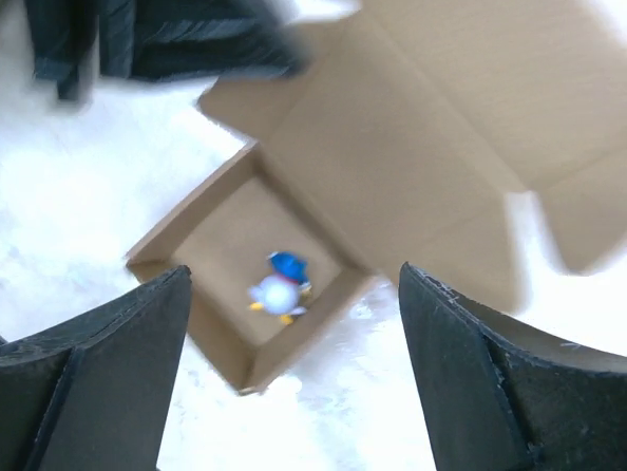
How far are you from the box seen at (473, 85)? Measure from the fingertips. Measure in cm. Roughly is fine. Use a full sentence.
The gap from the gripper tips to the box seen at (473, 85) is around 10 cm.
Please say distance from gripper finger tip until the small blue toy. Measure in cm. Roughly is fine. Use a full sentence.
Distance from the claw tips to the small blue toy is estimated at 13 cm.
